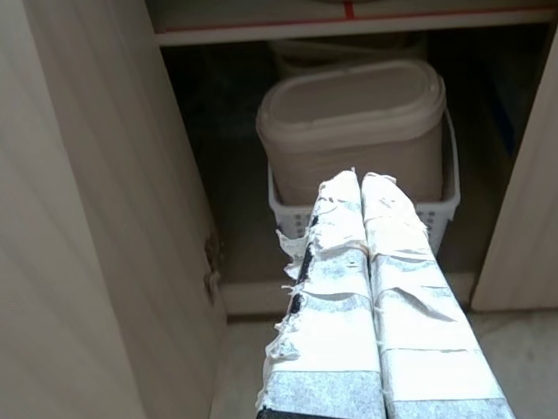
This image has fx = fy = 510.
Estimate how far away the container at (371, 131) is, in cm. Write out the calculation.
Physical size ≈ 22.5 cm
Edges: (259, 134), (442, 130)
Size in pixels = sqrt((442 - 259)^2 + (134 - 130)^2) = 183 px
Distance from the camera = focal length * physical size / size in pixels = 510 * 22.5 / 183 = 62.7 cm
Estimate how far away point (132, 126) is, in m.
0.479
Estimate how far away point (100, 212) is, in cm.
41.6
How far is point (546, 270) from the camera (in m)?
0.724
